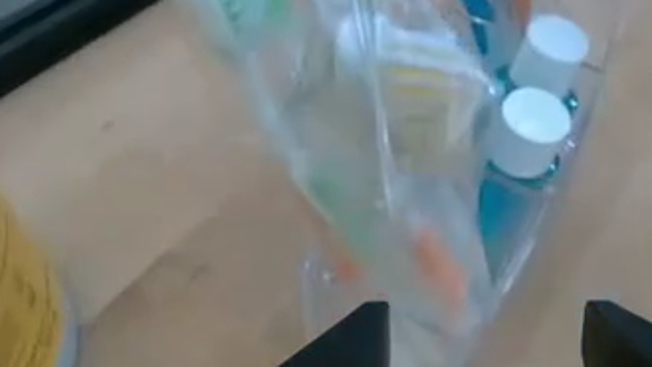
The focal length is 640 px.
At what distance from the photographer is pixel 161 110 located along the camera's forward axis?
31.1cm

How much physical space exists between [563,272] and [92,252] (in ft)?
0.639

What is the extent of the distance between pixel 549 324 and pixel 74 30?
0.838 feet

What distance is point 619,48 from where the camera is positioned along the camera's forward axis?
35.0 cm

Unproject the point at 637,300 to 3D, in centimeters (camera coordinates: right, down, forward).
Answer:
(13.5, 5.1, 26.0)

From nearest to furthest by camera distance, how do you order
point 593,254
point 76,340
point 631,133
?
point 76,340, point 593,254, point 631,133

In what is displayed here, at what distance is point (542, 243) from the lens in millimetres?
276

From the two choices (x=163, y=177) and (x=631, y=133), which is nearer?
(x=163, y=177)

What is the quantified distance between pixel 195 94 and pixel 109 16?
0.061 m

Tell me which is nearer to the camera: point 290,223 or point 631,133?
point 290,223

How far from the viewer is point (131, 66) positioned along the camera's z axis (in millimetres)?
327

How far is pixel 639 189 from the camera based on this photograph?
0.294 meters

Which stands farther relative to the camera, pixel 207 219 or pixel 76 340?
pixel 207 219

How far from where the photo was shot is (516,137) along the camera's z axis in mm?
192

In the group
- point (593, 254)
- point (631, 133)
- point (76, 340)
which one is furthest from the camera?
point (631, 133)

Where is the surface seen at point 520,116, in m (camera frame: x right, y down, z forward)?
(0.060, -0.021, 0.193)

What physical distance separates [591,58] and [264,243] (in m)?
0.203

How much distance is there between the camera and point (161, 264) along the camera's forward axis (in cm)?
26.6

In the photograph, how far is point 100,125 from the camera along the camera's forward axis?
306 mm

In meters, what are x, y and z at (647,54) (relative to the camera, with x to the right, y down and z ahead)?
(0.184, -0.075, 0.349)

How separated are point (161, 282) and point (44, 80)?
122 mm

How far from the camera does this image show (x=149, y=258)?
0.879 feet

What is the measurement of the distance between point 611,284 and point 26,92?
0.906ft
